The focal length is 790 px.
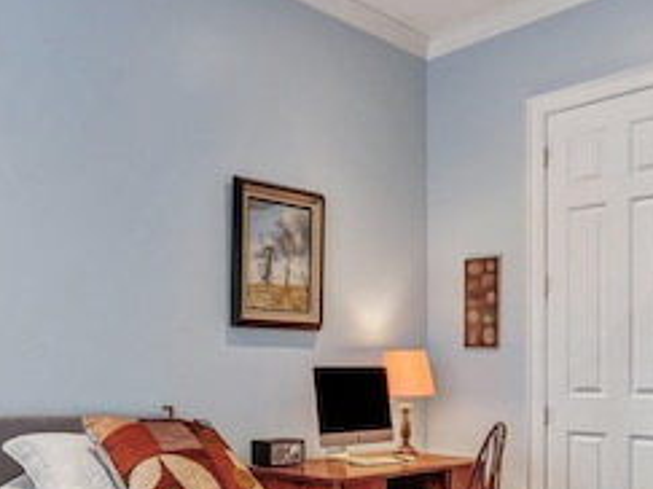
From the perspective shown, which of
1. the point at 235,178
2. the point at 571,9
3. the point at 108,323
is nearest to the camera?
the point at 108,323

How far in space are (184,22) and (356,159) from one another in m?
1.16

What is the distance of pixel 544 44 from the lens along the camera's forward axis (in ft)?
13.9

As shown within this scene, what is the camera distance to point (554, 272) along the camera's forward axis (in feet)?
13.2

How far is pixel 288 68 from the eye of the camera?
12.6 ft

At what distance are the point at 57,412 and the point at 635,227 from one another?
8.80ft

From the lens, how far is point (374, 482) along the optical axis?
10.4ft

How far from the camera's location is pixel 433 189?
4.55m

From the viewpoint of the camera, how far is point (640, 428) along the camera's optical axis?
143 inches

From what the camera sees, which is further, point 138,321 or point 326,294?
point 326,294

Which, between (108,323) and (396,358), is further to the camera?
(396,358)

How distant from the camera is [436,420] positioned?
434 cm

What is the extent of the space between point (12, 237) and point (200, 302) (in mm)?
865

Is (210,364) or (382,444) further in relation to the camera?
(382,444)

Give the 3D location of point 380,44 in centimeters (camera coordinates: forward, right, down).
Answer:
(439, 25, -101)

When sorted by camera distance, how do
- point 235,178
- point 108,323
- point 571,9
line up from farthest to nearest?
1. point 571,9
2. point 235,178
3. point 108,323

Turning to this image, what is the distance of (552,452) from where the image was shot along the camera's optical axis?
12.8ft

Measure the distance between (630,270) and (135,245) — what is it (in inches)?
88.4

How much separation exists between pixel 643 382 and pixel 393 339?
3.98 ft

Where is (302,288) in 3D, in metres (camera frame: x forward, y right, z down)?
(3.72, -0.13, 0.22)

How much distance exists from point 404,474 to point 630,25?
2.28 m

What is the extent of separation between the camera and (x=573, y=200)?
4.02 metres

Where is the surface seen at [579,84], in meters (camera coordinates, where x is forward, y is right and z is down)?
(4.07, 1.17, -0.72)
